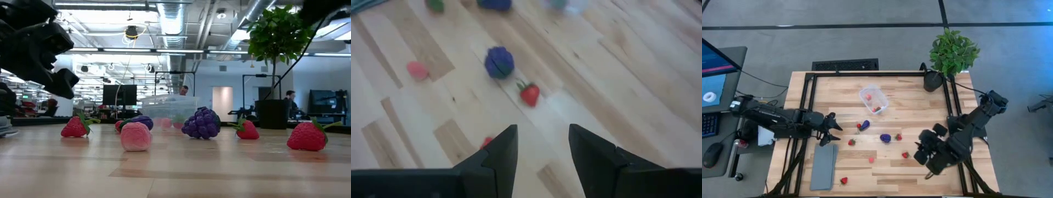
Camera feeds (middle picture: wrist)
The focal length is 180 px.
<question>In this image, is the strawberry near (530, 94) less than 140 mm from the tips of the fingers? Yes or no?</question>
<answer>no</answer>
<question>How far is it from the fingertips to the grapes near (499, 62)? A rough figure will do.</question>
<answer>19 cm</answer>
